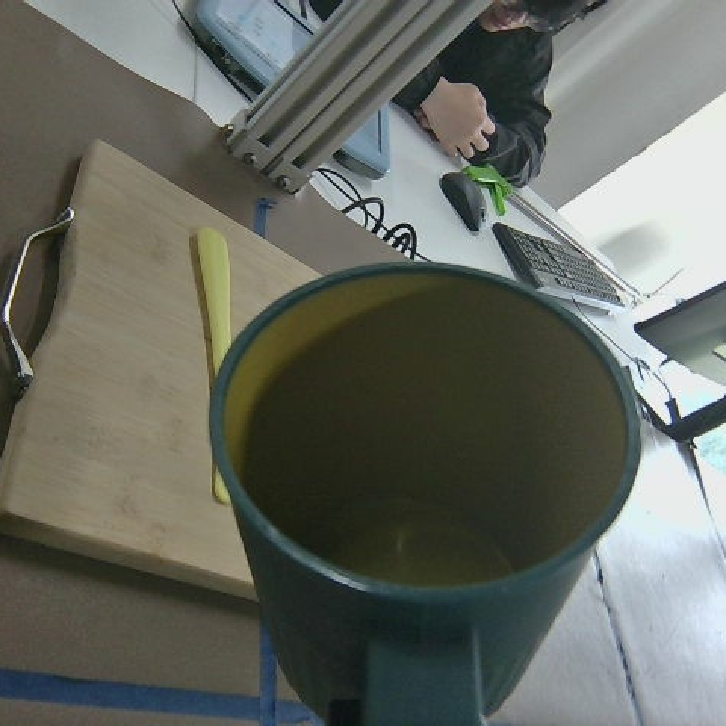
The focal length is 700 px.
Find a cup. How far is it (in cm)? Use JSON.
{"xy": [378, 566], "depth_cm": 19.3}
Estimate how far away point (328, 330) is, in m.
0.155
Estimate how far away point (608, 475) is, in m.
0.138
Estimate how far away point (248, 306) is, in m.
0.444
